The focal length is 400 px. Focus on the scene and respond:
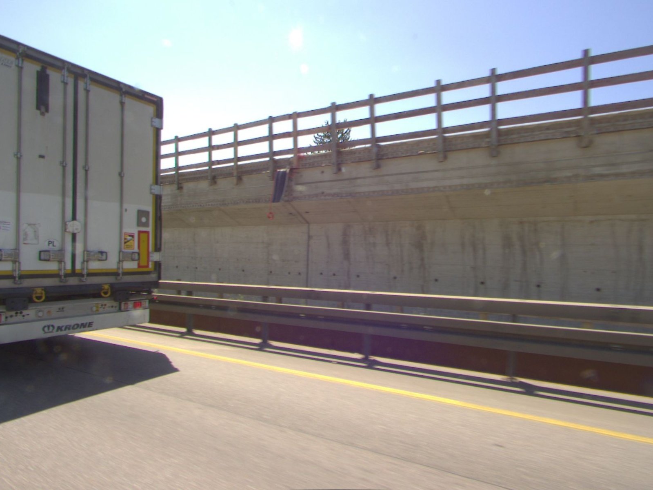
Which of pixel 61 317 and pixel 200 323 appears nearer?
pixel 61 317

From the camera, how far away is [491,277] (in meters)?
9.31

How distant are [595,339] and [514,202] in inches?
124

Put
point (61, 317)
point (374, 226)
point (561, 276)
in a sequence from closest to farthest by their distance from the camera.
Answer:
point (61, 317) → point (561, 276) → point (374, 226)

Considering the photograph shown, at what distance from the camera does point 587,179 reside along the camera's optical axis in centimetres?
743

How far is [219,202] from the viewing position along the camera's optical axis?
41.5 feet

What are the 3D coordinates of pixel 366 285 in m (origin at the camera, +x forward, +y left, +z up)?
(11.05, -1.12, -1.08)

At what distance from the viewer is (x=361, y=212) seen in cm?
1061

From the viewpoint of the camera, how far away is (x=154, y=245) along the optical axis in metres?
6.12

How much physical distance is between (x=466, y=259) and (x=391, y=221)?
2.16m

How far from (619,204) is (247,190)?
30.1 ft

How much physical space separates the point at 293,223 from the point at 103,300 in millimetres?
6307

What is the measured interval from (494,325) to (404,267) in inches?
101

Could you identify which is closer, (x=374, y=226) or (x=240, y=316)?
(x=240, y=316)

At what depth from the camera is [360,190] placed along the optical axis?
9931 millimetres

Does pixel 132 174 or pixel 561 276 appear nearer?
pixel 132 174

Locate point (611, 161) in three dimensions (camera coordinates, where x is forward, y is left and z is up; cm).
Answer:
(721, -521, 146)

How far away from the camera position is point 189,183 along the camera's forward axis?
1339cm

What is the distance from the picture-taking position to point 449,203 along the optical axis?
9.20m

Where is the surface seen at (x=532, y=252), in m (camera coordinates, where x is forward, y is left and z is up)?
(8.85, -4.62, -0.16)

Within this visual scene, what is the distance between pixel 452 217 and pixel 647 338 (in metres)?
4.52

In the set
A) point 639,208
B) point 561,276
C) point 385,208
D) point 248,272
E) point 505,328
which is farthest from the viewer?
point 248,272

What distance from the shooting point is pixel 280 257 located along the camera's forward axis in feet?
41.6
